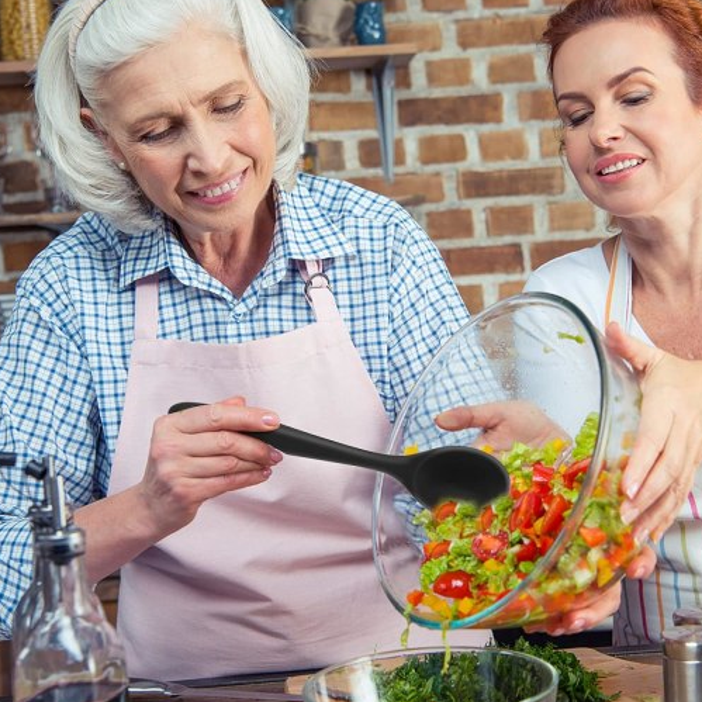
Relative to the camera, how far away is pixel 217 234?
5.31 ft

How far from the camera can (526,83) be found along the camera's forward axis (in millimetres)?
2838

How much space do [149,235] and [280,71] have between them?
0.92 ft

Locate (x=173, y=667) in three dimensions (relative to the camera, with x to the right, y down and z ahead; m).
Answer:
(-0.22, 0.40, 1.55)

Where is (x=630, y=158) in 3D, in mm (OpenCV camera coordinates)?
(353, -243, 1548)

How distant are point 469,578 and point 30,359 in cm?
75

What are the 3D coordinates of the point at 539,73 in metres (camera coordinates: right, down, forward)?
(0.44, -0.64, 2.84)

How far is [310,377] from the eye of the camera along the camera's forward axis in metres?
1.56

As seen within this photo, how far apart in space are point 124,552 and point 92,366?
0.92ft

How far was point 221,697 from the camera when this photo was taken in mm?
1191

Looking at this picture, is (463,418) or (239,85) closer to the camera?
(463,418)

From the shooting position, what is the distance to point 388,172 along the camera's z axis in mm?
2834

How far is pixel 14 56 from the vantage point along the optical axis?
2.70m

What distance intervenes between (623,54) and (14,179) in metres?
1.68

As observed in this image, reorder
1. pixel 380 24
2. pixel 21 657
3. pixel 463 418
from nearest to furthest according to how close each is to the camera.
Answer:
pixel 21 657 → pixel 463 418 → pixel 380 24

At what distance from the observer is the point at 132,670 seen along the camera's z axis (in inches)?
62.6

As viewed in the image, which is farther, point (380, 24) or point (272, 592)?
point (380, 24)

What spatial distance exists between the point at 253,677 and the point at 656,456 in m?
0.54

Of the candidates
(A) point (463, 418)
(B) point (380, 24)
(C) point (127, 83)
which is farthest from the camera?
(B) point (380, 24)

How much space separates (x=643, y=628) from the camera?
1546 mm

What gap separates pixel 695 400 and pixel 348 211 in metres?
0.69

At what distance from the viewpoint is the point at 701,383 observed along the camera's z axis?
1139 millimetres
